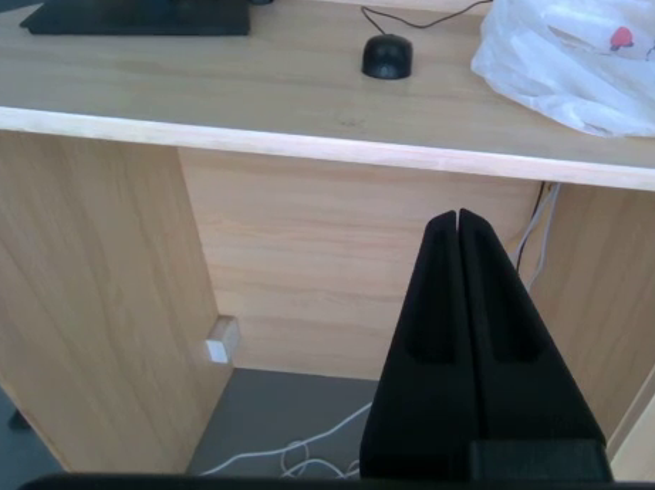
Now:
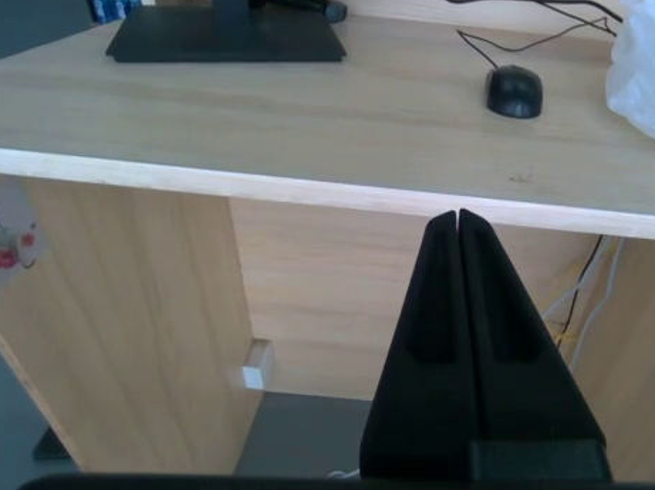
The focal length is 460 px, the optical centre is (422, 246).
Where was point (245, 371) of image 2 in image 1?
[208, 344]
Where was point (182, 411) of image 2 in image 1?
[134, 372]
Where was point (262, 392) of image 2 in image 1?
[229, 368]
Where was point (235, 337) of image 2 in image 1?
[197, 312]
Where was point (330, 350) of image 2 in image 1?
[292, 325]
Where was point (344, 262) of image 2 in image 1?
[296, 237]
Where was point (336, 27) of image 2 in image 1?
[257, 7]
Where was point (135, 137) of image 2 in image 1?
[24, 91]
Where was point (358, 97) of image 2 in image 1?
[246, 64]
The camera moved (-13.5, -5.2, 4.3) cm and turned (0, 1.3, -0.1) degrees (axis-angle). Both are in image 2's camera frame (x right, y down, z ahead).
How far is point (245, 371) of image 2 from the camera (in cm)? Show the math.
In image 1: (208, 344)
Lens distortion: small
With the camera's turn undone = (208, 344) rotated by (0, -1.3, 0.1) degrees = (195, 345)
Parallax in x = 195 − 245 = -50 px
Pixels from centre = 195 − 422 = -227 px
Depth = (focal length × move right − pixels from centre × move ahead) ÷ parallax = (460 × (-13.5) − (-227) × 4.3) ÷ (-50) = (-6210 − (-976.1)) ÷ (-50) = -5233.9 ÷ (-50) = 104.7 cm
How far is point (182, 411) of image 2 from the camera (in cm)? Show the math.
In image 1: (134, 372)
Lens distortion: small
With the camera's turn undone = (134, 372) rotated by (0, -1.3, 0.1) degrees = (119, 373)
Parallax in x = 119 − 182 = -63 px
Pixels from centre = 119 − 422 = -303 px
Depth = (focal length × move right − pixels from centre × move ahead) ÷ parallax = (460 × (-13.5) − (-303) × 4.3) ÷ (-63) = (-6210 − (-1302.9)) ÷ (-63) = -4907.1 ÷ (-63) = 77.9 cm
